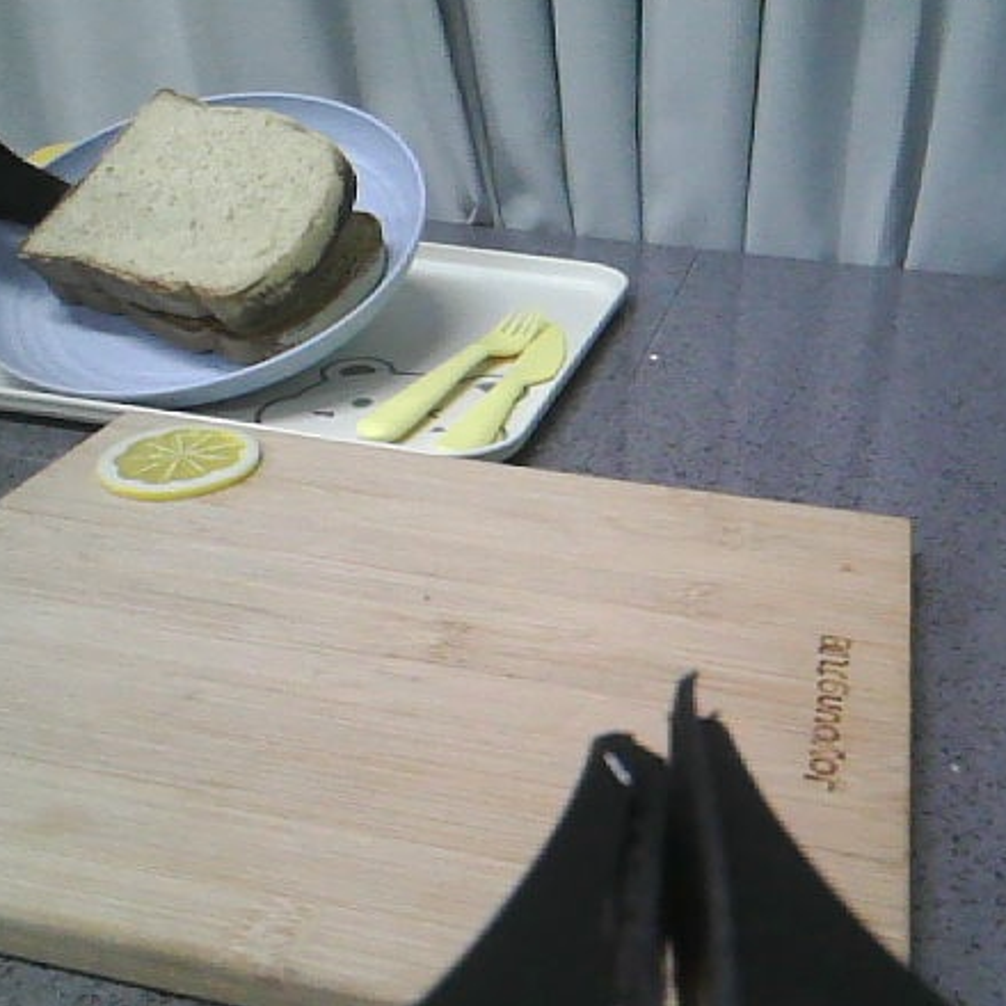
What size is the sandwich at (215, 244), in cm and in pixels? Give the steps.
Real size ≈ 12.4 cm
Edge pixels: (141, 326), (316, 133)
Apparent size = √((316 − 141)² + (326 − 133)²) = 261 px
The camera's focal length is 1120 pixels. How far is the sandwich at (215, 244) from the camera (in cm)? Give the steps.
Depth = focal length × real size ÷ apparent size = 1120 × 12.4 ÷ 261 = 53.2 cm
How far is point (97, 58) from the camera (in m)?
0.800
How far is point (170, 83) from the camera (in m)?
0.798
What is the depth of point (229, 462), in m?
0.440
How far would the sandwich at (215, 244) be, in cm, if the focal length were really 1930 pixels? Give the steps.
Depth = focal length × real size ÷ apparent size = 1930 × 12.4 ÷ 261 = 91.7 cm
